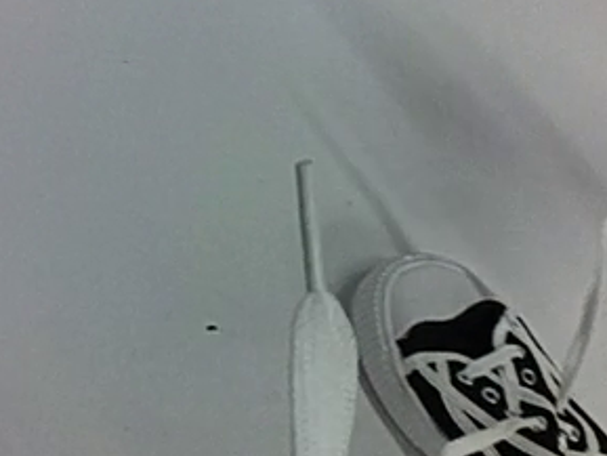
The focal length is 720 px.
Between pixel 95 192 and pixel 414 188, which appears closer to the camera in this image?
pixel 95 192

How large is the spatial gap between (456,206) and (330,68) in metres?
0.14

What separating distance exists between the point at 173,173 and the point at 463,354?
205mm

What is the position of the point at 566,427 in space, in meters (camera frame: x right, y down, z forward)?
(0.126, 0.098, 0.322)

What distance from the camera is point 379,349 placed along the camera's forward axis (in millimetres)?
362

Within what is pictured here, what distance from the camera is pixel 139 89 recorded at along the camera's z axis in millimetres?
469

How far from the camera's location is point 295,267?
419 millimetres

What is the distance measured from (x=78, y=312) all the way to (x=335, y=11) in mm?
340

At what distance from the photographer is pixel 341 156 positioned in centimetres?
48.1

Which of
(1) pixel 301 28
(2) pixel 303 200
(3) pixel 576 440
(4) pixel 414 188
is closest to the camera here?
(3) pixel 576 440

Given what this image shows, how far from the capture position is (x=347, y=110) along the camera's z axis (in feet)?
1.67

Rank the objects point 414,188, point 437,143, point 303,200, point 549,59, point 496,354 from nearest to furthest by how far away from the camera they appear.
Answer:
point 496,354, point 303,200, point 414,188, point 437,143, point 549,59

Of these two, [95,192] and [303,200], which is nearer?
[95,192]

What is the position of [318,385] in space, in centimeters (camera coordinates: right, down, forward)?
(0.2, 2.2, 9.8)

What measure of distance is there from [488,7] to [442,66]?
4.95 inches

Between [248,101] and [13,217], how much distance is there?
0.600ft

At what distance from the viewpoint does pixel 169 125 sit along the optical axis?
45.7cm

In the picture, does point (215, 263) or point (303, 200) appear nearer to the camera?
point (215, 263)

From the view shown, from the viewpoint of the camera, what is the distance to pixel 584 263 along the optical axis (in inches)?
18.97

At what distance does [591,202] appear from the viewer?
521 mm

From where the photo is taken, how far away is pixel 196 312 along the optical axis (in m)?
0.39

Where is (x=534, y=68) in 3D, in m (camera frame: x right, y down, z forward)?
(0.207, -0.141, 0.605)

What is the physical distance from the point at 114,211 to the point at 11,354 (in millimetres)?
107
